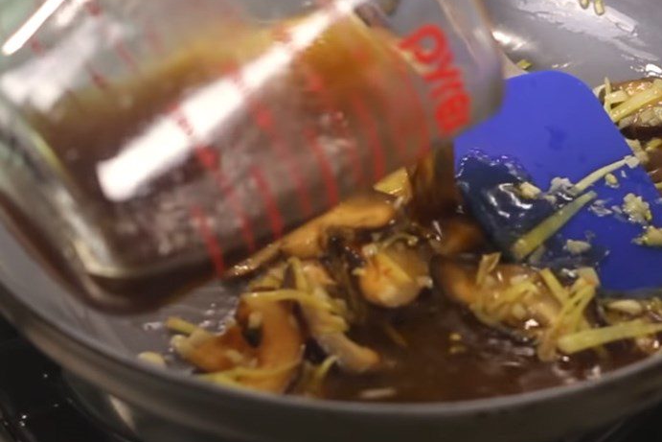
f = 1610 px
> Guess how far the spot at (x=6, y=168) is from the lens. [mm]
437
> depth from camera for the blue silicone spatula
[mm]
575
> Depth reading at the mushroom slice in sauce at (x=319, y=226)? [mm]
544
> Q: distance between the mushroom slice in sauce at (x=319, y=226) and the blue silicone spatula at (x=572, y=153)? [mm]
97
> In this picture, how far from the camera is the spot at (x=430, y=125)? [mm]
462
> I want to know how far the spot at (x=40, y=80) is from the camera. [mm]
442
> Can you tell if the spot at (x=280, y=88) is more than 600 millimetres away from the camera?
No.
